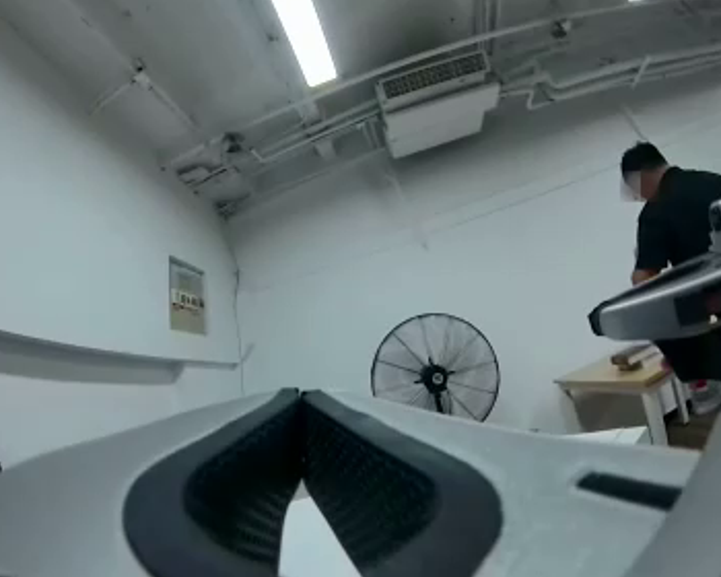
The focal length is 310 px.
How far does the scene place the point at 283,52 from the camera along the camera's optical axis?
1.709 m

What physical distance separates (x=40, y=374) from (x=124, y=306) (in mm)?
628

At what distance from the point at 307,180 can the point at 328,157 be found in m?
0.318

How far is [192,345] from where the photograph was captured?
209.6cm

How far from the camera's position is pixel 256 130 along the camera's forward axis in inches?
95.20

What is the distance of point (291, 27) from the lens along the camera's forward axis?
50.89 inches

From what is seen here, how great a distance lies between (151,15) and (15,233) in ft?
5.211

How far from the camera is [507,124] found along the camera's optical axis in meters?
2.845

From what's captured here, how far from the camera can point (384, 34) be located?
2018 mm

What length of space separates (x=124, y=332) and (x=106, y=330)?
0.135 m

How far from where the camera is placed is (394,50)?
86.36 inches

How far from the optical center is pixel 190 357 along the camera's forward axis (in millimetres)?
2043

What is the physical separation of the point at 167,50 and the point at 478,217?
2.851 m

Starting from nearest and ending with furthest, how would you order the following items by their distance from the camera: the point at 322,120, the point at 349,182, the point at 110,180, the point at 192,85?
the point at 110,180, the point at 192,85, the point at 322,120, the point at 349,182

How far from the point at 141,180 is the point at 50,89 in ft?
2.978

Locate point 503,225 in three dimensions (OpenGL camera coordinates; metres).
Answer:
(1.283, 0.525, -2.670)

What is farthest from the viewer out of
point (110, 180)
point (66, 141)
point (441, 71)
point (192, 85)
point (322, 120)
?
point (322, 120)

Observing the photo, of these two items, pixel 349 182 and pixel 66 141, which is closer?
pixel 66 141

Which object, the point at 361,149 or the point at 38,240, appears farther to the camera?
the point at 361,149

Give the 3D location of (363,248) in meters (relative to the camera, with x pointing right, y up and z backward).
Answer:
(0.033, 0.364, -2.827)

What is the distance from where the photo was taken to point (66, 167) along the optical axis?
1157mm

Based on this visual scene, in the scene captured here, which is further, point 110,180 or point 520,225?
point 520,225

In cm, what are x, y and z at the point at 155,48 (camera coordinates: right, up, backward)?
(-134.3, 162.2, -141.0)
